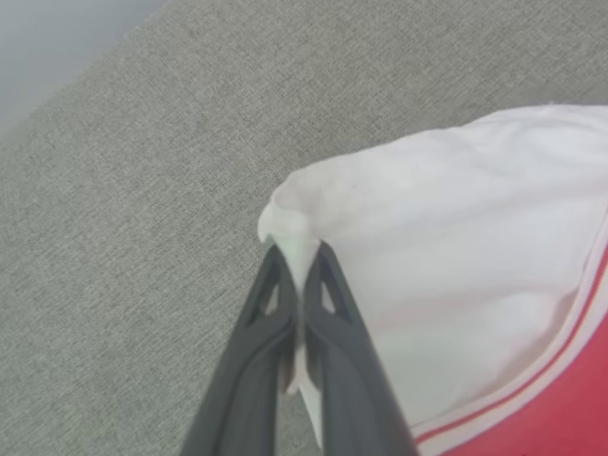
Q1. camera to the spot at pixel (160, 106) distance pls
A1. 8.9 inches

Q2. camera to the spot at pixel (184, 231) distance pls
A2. 8.0 inches

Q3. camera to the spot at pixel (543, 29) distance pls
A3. 7.8 inches

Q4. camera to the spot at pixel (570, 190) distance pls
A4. 6.4 inches

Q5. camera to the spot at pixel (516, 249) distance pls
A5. 6.4 inches

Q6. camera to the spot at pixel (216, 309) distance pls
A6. 7.5 inches

